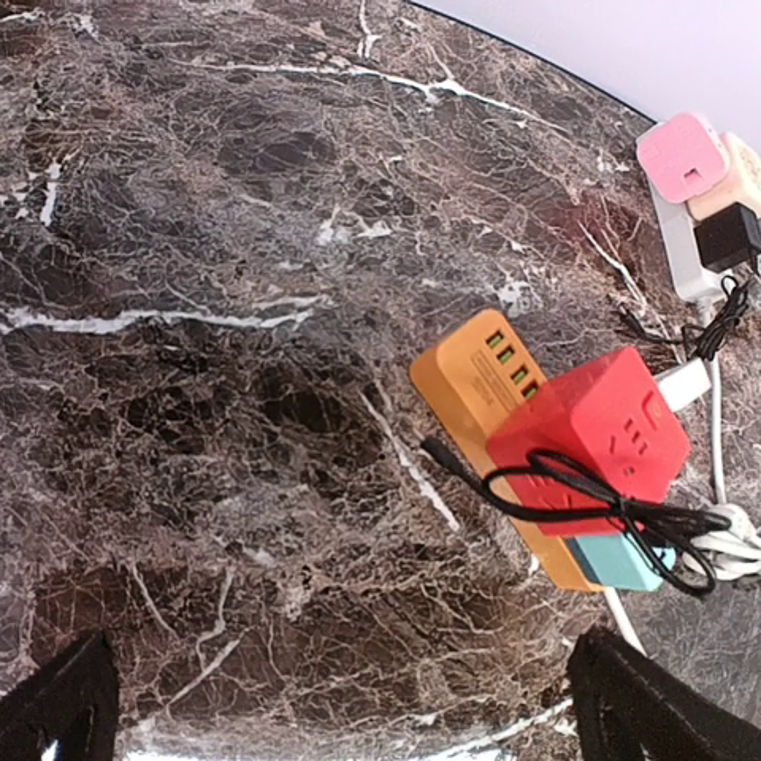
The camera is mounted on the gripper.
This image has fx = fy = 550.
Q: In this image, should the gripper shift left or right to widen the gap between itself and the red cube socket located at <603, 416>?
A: left
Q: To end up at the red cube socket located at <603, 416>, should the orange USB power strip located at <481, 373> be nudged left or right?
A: right
